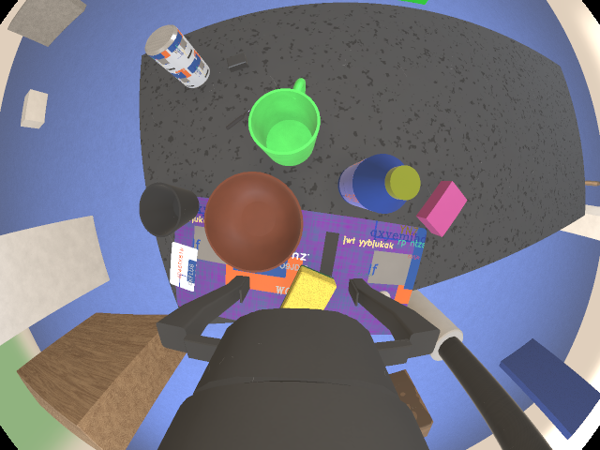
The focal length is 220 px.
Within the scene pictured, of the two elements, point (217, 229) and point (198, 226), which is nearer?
point (217, 229)

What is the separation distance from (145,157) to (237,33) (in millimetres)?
287

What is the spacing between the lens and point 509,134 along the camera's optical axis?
0.317 metres

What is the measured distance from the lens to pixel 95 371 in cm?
53.8

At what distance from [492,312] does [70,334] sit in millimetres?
2953

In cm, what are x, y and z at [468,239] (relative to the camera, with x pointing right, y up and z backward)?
(33.1, -2.9, -35.5)

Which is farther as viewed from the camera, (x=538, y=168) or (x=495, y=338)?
(x=495, y=338)

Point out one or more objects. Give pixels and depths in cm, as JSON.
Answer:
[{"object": "bowl", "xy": [253, 221], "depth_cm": 34.8}, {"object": "bottle", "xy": [376, 184], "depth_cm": 20.2}, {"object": "mug", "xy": [285, 124], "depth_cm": 32.4}, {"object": "block", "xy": [442, 207], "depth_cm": 31.1}, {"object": "cup", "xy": [166, 208], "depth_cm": 32.6}, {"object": "sponge", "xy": [309, 290], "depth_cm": 33.3}]

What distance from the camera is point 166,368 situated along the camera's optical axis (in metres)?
0.868

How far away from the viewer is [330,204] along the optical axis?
347 mm

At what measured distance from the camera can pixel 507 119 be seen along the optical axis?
0.311 meters

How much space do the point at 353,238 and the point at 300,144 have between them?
0.559ft

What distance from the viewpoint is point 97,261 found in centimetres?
101.9

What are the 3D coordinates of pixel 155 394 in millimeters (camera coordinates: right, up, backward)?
(-702, -820, -704)

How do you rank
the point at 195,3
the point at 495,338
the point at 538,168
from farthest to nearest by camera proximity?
the point at 495,338 > the point at 195,3 > the point at 538,168

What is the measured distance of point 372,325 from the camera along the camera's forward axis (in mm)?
382

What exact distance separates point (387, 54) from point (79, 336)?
1.918m

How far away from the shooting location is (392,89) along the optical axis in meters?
0.314
